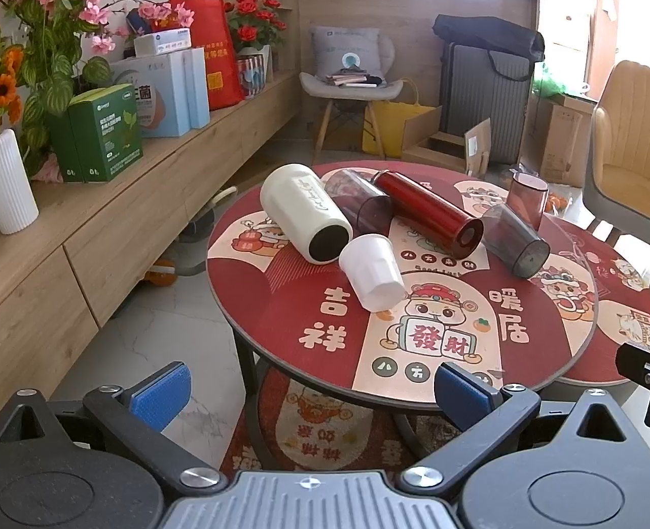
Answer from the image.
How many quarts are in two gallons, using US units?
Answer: 8 quarts
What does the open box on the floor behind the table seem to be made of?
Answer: Cardboard
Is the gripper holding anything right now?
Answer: No, the gripper isn't holding anything.
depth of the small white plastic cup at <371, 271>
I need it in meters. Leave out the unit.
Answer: 0.394
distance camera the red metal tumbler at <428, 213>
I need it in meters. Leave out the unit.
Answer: 0.507
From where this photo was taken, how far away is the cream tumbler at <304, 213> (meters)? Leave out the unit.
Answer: 0.457
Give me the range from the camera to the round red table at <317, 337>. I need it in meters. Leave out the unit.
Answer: 0.382
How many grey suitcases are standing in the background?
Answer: Just one
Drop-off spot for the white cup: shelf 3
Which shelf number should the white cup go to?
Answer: The white cup should go to shelf 3.
